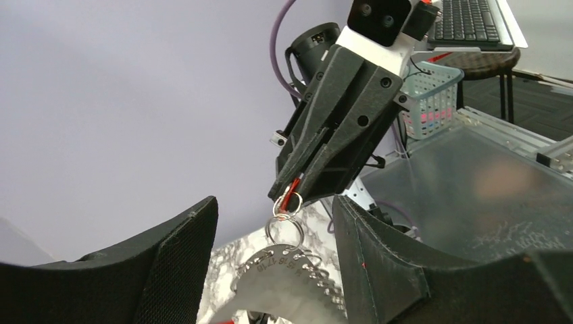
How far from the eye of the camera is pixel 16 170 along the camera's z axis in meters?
0.679

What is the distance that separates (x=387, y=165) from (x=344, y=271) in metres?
0.827

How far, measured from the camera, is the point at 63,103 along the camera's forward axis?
25.25 inches

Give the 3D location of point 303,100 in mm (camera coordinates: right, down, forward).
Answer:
(12, -53, 237)

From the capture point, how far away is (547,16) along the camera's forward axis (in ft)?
6.353

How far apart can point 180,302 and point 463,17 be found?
785 millimetres

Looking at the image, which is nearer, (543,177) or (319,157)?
(319,157)

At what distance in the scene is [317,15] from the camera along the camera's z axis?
698 mm

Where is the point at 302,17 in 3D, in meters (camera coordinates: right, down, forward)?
(0.031, -0.351, 0.690)

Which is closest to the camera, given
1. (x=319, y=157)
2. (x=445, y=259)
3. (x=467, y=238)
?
(x=445, y=259)

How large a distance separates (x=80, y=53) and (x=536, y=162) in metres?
1.074

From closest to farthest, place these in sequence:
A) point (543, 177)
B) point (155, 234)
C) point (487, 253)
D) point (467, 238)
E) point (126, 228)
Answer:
point (155, 234) < point (487, 253) < point (467, 238) < point (543, 177) < point (126, 228)

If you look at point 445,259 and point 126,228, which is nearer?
point 445,259

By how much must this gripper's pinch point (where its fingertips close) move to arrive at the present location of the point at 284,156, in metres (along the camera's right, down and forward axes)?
(0.004, -0.026, 0.091)

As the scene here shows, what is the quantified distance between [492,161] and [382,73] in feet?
2.398

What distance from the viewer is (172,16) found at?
623 mm

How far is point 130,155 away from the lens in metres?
0.735

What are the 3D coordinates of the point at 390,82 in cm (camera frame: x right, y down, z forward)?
(7.2, -5.9, 20.5)

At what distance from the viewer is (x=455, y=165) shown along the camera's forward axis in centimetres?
79.8

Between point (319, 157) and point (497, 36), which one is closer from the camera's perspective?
point (319, 157)

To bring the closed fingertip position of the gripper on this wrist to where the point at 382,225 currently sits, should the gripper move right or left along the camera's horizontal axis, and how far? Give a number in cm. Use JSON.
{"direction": "right", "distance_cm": 4.0}

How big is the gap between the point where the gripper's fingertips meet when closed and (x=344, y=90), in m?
0.101

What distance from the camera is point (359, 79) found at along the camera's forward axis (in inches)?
8.28

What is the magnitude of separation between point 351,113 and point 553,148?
76.6 centimetres

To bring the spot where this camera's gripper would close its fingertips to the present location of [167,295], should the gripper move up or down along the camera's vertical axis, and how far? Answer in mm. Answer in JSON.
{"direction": "down", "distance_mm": 20}

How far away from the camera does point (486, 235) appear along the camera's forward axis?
2.008 feet

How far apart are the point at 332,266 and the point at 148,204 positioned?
0.523 metres
